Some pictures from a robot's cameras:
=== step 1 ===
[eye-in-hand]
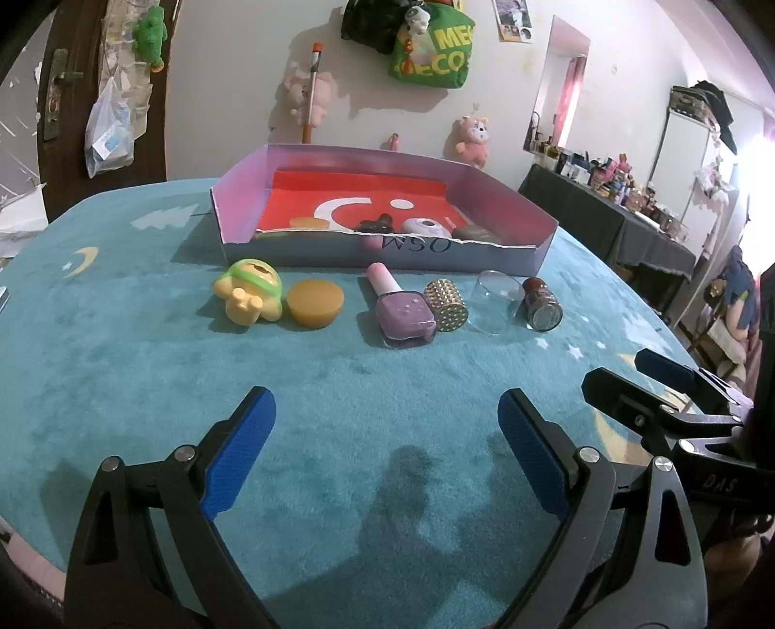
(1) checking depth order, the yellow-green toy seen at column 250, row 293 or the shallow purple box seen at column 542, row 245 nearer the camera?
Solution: yellow-green toy
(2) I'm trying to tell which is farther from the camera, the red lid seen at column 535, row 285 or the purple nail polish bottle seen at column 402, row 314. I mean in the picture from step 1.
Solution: red lid
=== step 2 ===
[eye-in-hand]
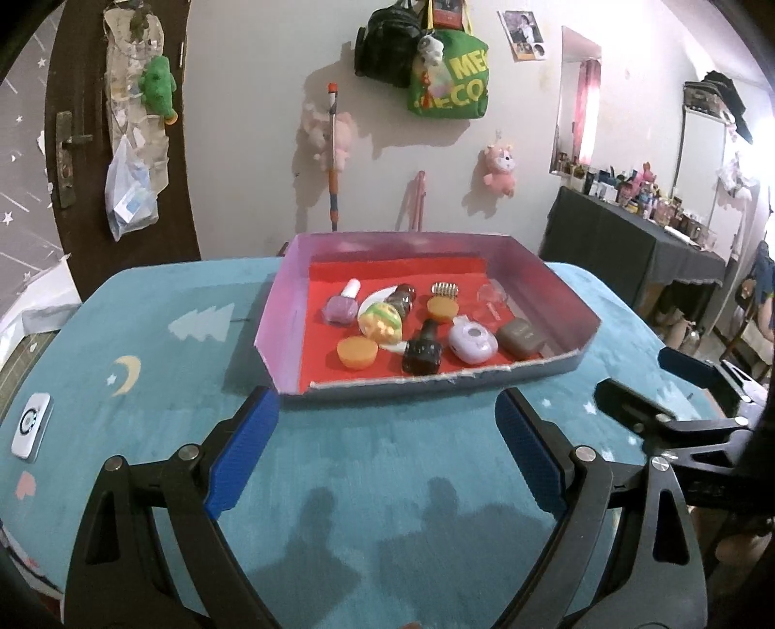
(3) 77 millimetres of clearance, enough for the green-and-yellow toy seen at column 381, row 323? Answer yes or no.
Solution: Yes.
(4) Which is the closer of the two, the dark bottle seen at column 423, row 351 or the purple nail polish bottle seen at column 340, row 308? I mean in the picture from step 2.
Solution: dark bottle
